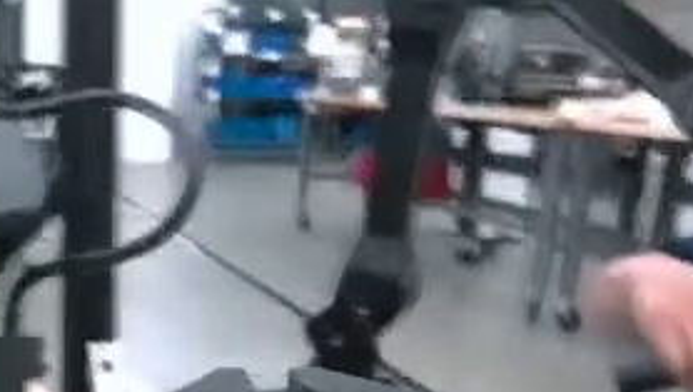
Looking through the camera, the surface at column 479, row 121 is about four hundred thirty centimetres away.
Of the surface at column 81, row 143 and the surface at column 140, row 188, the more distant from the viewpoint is the surface at column 140, row 188.
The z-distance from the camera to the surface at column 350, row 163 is five hundred seventy-two centimetres.
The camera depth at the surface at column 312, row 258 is four hundred sixty-seven centimetres.
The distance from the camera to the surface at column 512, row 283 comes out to four hundred seventy-three centimetres.
